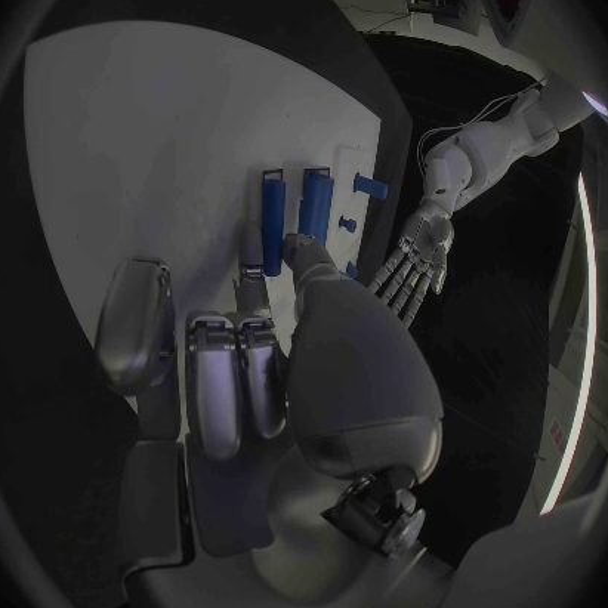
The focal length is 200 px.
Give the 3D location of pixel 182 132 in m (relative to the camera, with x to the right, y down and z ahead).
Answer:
(-0.059, -0.068, 0.072)

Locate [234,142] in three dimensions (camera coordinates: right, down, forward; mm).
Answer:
(-40, -77, 98)

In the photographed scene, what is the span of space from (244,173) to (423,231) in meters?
0.337

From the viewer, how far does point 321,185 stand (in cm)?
14.0

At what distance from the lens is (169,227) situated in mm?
85

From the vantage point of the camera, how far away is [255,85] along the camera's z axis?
92 mm

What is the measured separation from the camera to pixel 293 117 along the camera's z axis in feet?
0.417

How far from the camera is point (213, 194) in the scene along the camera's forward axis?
10.1cm

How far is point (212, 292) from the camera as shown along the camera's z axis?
12.6cm

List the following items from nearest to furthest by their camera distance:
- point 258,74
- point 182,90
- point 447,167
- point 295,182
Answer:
1. point 182,90
2. point 258,74
3. point 295,182
4. point 447,167

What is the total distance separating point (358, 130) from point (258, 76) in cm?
17.7

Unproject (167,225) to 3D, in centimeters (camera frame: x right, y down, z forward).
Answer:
(-7.0, -3.2, 8.5)

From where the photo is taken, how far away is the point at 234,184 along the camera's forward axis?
0.361 feet

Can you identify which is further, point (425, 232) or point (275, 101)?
point (425, 232)

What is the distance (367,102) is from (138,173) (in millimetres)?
287

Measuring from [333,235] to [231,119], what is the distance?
173mm

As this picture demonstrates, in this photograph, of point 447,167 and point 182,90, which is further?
point 447,167

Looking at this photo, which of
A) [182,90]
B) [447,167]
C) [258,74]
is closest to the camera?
[182,90]

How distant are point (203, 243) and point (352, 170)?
0.205m

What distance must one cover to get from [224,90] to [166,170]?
49 millimetres

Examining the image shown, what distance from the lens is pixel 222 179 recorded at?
0.102 meters

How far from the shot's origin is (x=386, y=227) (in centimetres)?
56.4

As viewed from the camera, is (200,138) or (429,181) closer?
(200,138)
